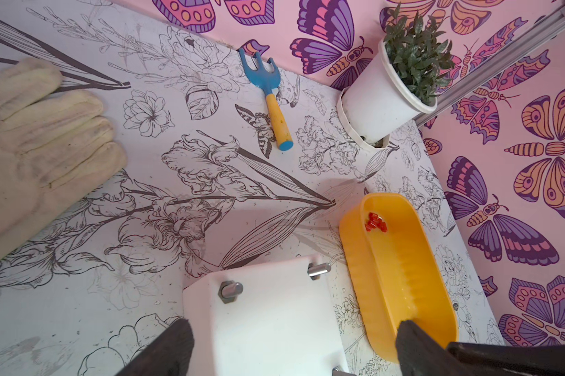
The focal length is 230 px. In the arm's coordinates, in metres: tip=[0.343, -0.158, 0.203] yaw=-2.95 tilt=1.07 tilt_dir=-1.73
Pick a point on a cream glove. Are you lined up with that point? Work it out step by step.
Cream glove: pixel (37, 143)
Spot straight below the gripper: (230, 334)
Error right in the picture ≈ -0.174 m
Error up in the picture ≈ 0.148 m
Picture right, in the arm's axes = (cos(yaw), sin(yaw)) = (cos(-2.95), sin(-2.95)) = (-0.982, -0.190)
Picture up, in the arm's axes = (-sin(yaw), cos(yaw)) = (0.190, -0.982)
Move = error right × picture right + error up × picture up = -0.174 × (-0.982, -0.190) + 0.148 × (0.190, -0.982) = (0.199, -0.112) m
Goal = tip + move = (0.343, -0.158) + (0.199, -0.112) = (0.542, -0.270) m
Distance to move = √(0.199² + (-0.112)²) = 0.228 m
Lined up (within 0.02 m)? 0.228 ≥ 0.02, so no
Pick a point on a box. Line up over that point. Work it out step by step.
Box: pixel (263, 339)
Spot straight below the gripper: (230, 334)
Error right in the picture ≈ 0.024 m
Error up in the picture ≈ -0.003 m
Picture right, in the arm's axes = (cos(yaw), sin(yaw)) = (cos(-2.95), sin(-2.95)) = (-0.982, -0.190)
Picture up, in the arm's axes = (-sin(yaw), cos(yaw)) = (0.190, -0.982)
Move = error right × picture right + error up × picture up = 0.024 × (-0.982, -0.190) + (-0.003) × (0.190, -0.982) = (-0.024, -0.002) m
Goal = tip + move = (0.343, -0.158) + (-0.024, -0.002) = (0.319, -0.160) m
Distance to move = √((-0.024)² + (-0.002)²) = 0.024 m
Lined up before the move (within 0.02 m)? 0.024 ≥ 0.02, so no
